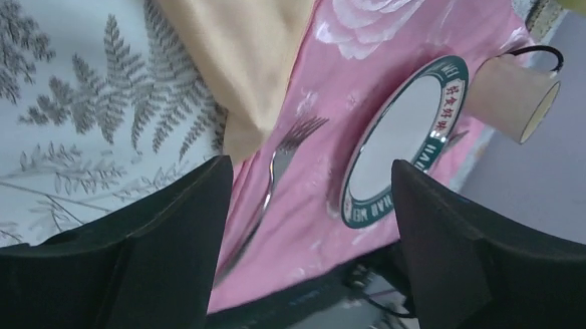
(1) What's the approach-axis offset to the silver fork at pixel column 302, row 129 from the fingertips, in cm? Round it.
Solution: 9 cm.
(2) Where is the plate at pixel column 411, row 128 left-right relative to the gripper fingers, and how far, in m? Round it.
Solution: 0.11 m right.
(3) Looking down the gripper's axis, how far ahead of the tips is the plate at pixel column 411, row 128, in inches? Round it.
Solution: 7 in.
